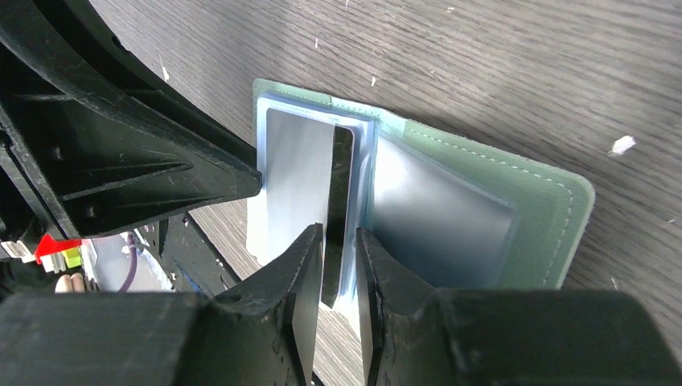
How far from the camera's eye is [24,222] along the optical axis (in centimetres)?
12.9

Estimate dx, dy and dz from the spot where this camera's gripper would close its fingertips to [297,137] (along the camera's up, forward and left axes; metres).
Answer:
(0.042, 0.004, 0.017)

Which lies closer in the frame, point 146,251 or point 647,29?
point 647,29

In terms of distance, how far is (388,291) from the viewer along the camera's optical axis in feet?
0.254

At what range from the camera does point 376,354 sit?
0.073m

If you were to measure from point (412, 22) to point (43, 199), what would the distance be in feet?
0.487

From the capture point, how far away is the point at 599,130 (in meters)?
0.088

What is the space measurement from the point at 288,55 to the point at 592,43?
0.119m

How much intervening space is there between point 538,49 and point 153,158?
0.144 meters

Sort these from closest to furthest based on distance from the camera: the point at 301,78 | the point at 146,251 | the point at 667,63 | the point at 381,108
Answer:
the point at 667,63
the point at 381,108
the point at 301,78
the point at 146,251

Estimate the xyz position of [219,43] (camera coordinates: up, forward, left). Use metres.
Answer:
(0.087, 0.199, 0.071)

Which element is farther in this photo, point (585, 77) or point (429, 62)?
point (429, 62)

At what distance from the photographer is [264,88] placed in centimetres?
17.9

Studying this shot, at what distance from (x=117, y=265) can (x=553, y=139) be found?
60.5 centimetres

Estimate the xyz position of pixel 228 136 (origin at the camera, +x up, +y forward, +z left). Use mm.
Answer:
(29, 171, 57)

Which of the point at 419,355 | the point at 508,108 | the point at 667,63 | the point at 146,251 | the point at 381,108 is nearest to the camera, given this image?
the point at 419,355

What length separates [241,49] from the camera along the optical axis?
0.610 ft

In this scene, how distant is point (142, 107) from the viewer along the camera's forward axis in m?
0.133

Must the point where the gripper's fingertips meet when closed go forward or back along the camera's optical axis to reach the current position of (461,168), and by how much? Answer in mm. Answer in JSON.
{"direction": "back", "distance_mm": 35}

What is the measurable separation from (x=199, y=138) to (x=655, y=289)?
16.4cm

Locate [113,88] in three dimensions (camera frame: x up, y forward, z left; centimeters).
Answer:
(3.8, 12.4, 8.3)

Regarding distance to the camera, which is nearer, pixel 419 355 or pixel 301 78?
pixel 419 355

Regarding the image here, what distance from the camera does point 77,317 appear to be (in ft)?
0.107

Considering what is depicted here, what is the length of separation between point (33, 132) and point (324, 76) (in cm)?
10.6

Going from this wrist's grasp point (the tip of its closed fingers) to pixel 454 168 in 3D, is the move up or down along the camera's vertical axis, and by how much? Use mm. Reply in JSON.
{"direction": "up", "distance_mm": 25}

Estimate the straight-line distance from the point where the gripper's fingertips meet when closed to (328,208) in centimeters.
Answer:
1.1

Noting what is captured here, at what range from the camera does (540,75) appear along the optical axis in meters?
0.094
